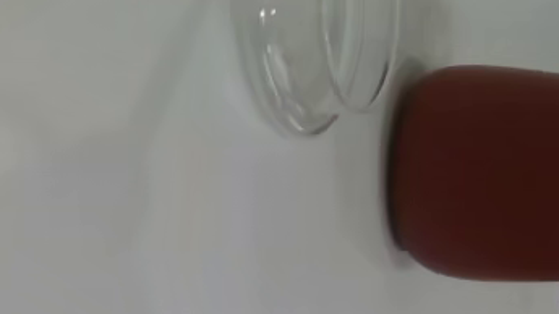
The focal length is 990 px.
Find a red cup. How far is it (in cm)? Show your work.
Position in the image: (506, 159)
Edges: (501, 278), (509, 70)
Size in pixels = sqrt((509 - 501)**2 + (278 - 70)**2) = 208 px
Physical size ~ 8.7 cm
Depth = focal length * physical size / size in pixels = 990 * 8.7 / 208 = 41.4 cm
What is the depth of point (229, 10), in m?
0.289
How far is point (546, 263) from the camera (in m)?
0.391
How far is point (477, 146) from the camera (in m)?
0.397
